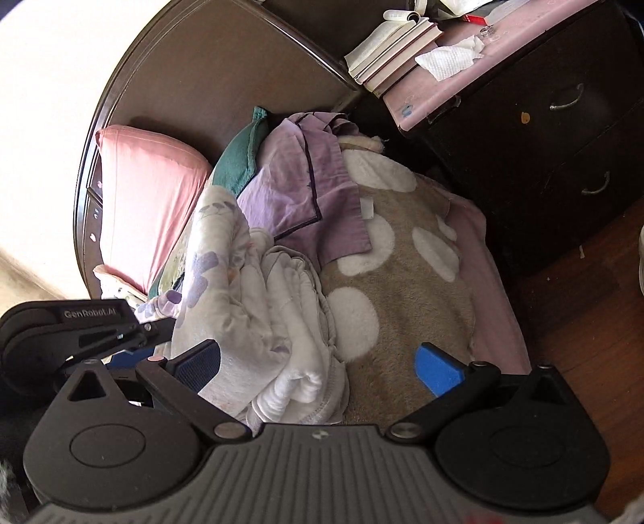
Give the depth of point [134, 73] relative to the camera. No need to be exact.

0.52 metres.

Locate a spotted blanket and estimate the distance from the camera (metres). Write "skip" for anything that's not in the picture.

[403, 282], 0.22 metres

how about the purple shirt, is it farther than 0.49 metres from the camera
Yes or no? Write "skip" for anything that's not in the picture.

No.

